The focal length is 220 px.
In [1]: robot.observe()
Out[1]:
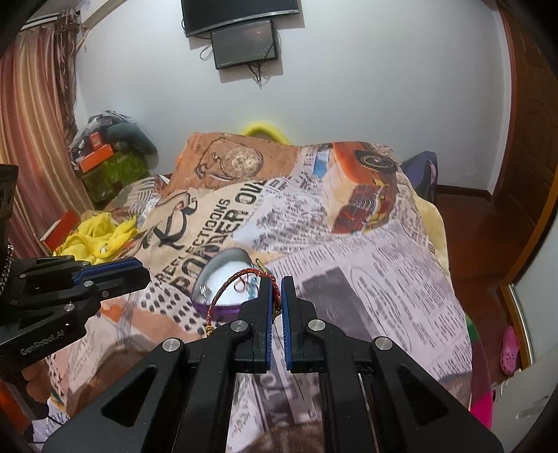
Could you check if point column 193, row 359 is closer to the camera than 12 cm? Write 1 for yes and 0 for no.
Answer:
1
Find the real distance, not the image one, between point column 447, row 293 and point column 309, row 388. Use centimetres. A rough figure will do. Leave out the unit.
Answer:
21
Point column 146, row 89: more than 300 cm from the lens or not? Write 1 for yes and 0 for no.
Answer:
0
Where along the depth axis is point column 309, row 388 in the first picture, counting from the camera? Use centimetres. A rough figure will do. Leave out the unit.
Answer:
15
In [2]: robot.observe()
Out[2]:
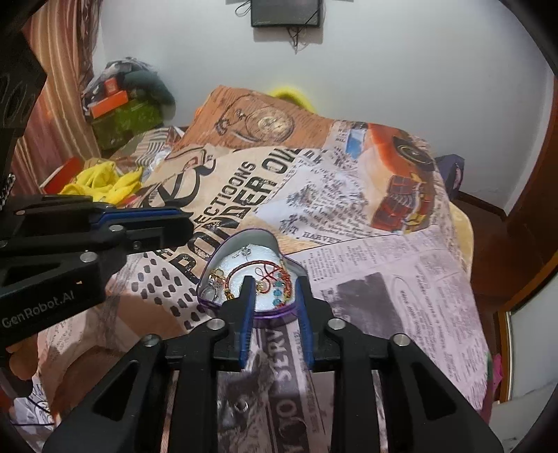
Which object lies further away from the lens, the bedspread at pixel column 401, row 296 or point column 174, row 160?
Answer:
point column 174, row 160
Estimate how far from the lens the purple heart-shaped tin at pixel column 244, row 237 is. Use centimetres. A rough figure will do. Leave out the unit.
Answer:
23
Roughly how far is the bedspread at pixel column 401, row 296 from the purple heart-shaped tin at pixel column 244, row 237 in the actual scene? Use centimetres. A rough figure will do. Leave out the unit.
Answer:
18
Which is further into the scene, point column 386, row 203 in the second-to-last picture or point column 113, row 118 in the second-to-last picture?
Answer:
point column 113, row 118 in the second-to-last picture
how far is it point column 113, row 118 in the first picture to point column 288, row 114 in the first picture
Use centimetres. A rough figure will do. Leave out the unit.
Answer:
136
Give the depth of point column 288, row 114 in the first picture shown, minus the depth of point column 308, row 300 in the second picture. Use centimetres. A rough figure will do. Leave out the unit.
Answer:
115
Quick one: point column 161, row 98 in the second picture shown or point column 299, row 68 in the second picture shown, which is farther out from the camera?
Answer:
point column 161, row 98 in the second picture shown
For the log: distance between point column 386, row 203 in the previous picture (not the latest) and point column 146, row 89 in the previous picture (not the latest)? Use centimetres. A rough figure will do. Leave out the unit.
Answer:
174
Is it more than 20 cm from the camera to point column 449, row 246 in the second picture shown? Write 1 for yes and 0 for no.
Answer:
1
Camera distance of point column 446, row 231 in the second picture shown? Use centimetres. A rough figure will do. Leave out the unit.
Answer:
29
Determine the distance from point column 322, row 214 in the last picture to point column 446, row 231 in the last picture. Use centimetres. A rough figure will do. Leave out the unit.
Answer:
25
